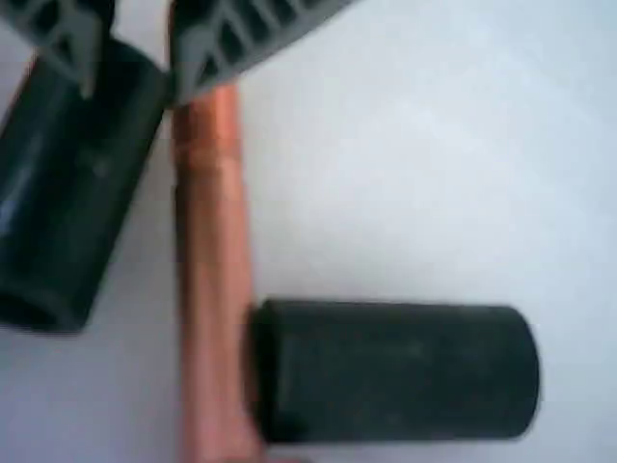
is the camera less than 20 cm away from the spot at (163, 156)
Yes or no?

yes

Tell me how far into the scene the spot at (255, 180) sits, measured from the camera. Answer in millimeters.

141 mm

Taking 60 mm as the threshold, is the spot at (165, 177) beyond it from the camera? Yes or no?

yes

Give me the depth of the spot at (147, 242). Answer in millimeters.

148 mm

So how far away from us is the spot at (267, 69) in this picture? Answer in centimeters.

13.0 cm

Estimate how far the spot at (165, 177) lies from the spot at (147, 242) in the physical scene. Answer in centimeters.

2.4 cm

